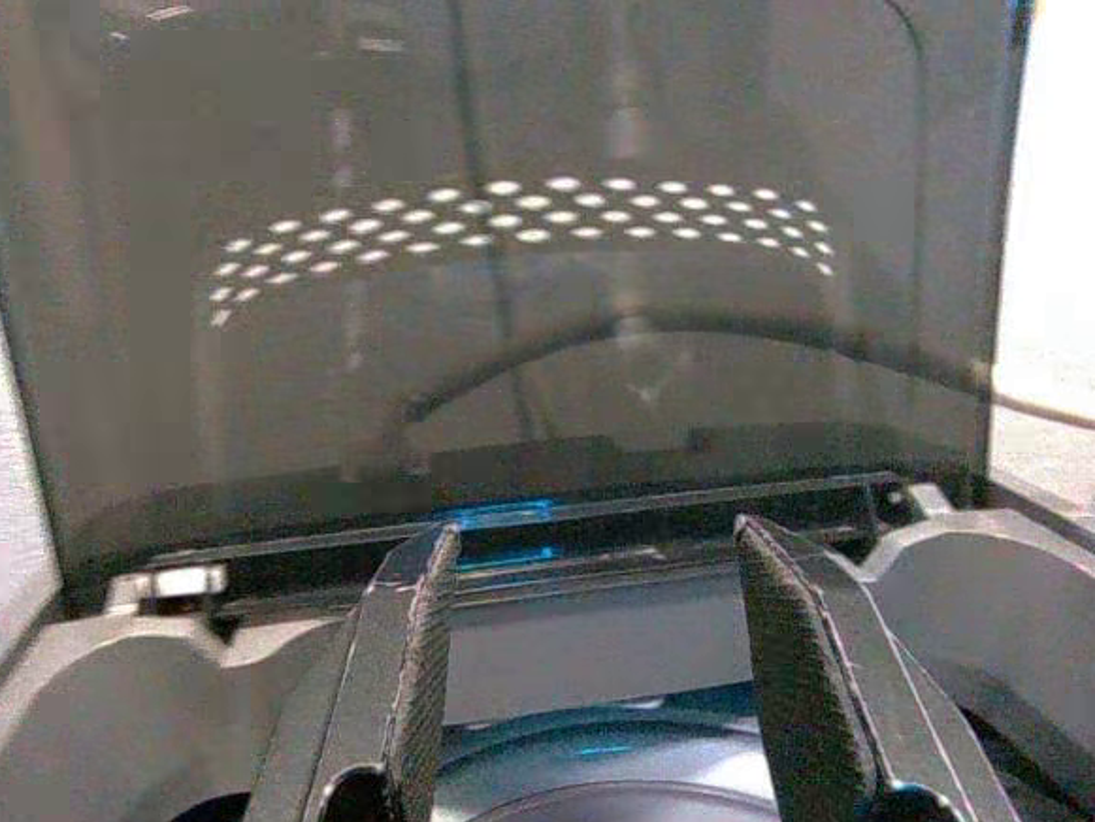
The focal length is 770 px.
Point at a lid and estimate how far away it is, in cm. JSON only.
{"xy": [368, 263], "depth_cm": 31.3}
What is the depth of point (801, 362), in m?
0.347
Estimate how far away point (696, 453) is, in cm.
35.4
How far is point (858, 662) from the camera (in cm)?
7.6
